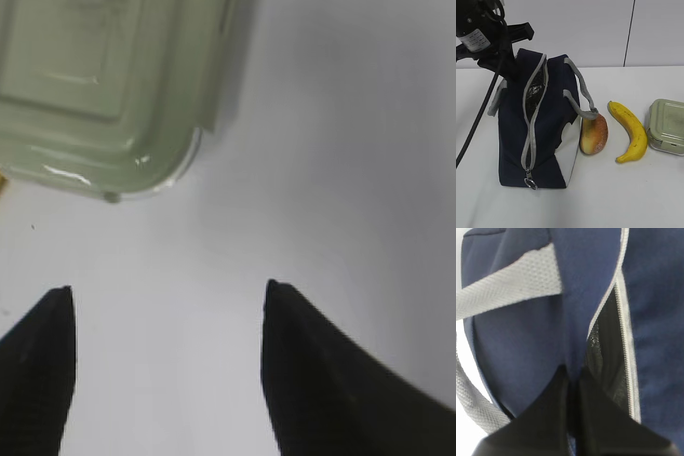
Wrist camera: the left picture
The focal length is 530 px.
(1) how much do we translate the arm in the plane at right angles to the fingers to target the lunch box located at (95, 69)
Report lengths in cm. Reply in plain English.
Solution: Move 2.4 cm left and 4.0 cm up.
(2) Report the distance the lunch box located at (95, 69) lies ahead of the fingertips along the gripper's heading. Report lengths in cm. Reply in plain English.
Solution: Approximately 9.8 cm.
